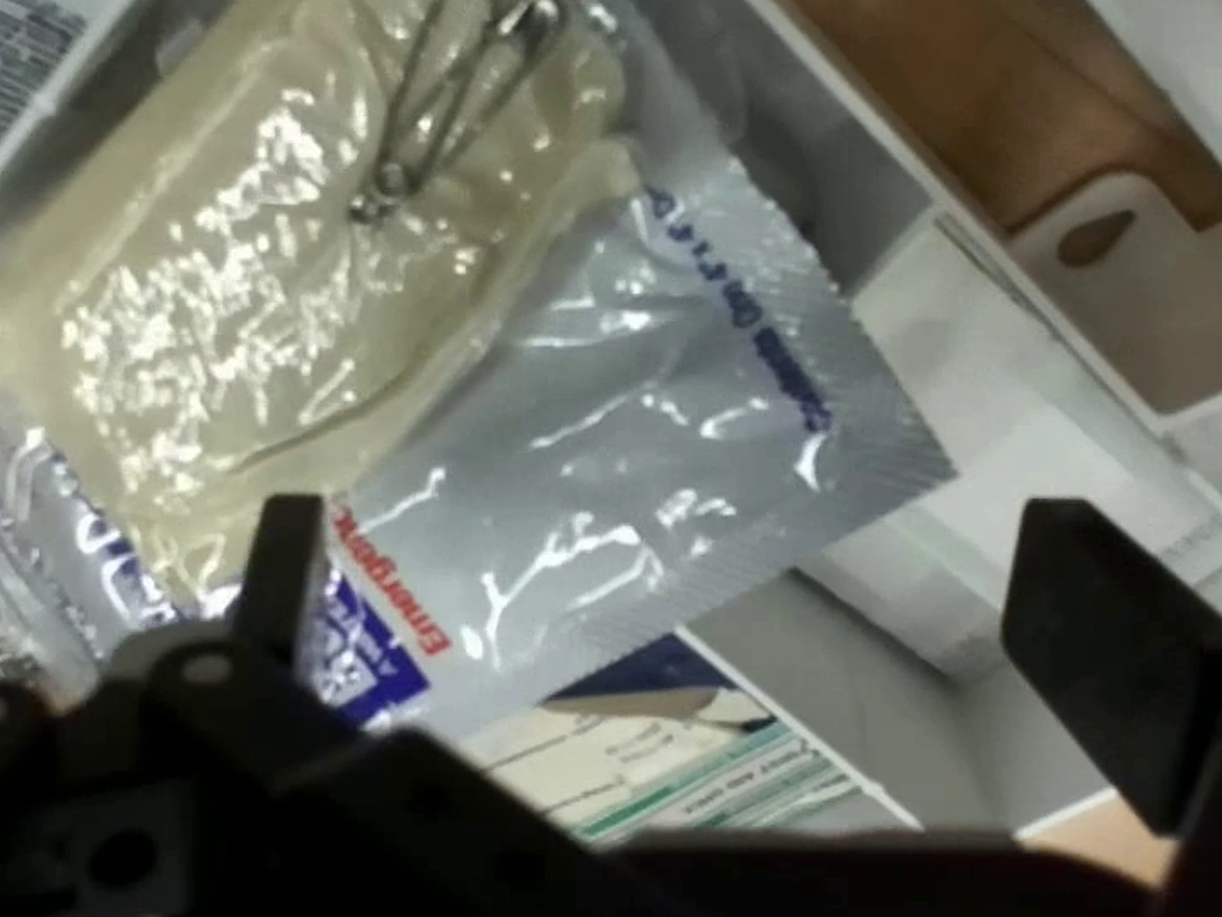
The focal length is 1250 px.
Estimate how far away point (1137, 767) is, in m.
0.132
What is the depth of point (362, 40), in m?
0.157
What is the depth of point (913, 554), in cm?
21.8
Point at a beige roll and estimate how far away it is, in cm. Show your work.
Pixel: (267, 231)
Endpoints: (162, 80), (468, 365)
Size in pixels = sqrt((468 - 162)^2 + (365 - 80)^2) = 418 px
True size: about 5.5 cm
Depth = focal length * true size / size in pixels = 1250 * 5.5 / 418 = 16.4 cm
